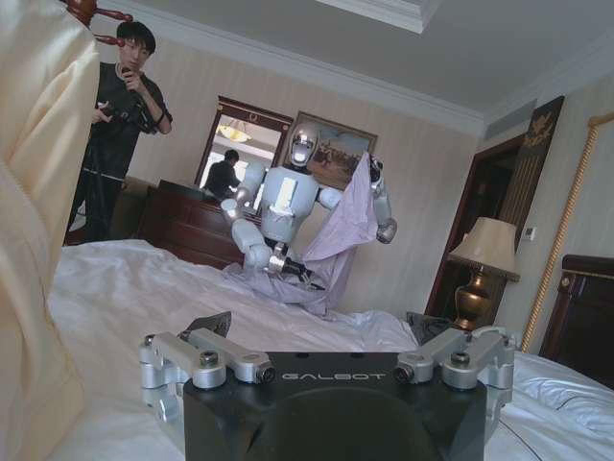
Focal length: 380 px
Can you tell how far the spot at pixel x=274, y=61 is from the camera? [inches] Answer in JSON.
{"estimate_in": 144.0}
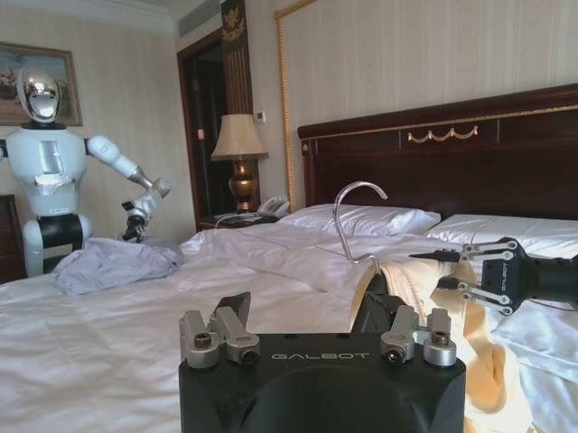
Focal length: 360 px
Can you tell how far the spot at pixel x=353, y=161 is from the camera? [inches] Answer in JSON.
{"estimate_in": 85.6}
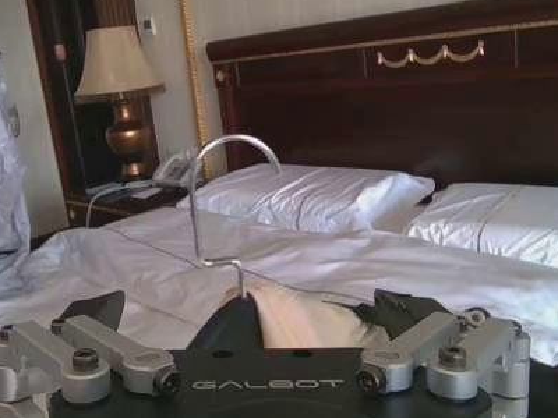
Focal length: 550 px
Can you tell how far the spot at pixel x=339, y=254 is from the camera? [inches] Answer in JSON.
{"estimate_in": 48.9}
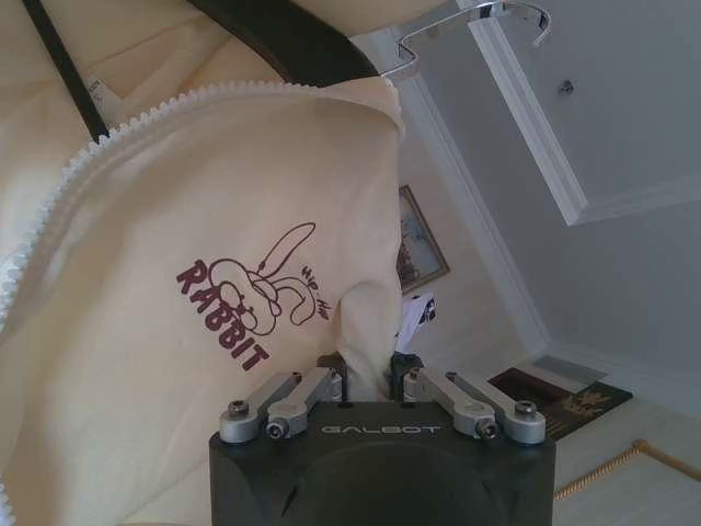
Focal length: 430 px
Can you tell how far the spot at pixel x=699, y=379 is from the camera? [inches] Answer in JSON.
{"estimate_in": 87.4}
